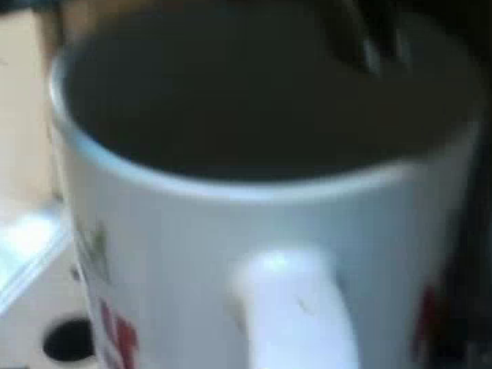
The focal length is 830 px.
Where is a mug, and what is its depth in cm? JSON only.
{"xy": [253, 222], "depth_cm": 13.1}
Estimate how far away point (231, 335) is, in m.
0.146
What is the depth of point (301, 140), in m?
0.140
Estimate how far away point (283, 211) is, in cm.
13.0
